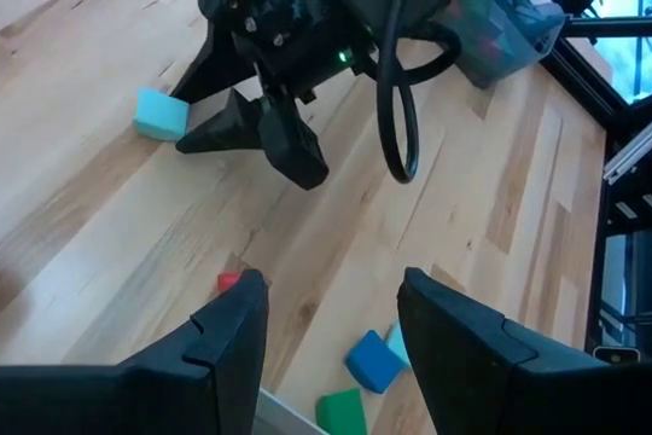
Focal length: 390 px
Prompt: Scanning this photo from bottom to top, which do you reach first, the blue block @ (373, 364) or the light-blue block @ (162, 110)?
Response: the blue block

Prompt: If the image were rotated 90 degrees counterclockwise, would the blue block @ (373, 364) be below or above the light-blue block @ (162, 110)?
Response: above

Prompt: If a cursor that belongs on the light-blue block @ (162, 110) sat on the blue block @ (373, 364) instead, which way would it be off, left or right?
Response: right

Prompt: After rotating the image 180 degrees, would the blue block @ (373, 364) be shown lower than the light-blue block @ (162, 110)?
Response: no

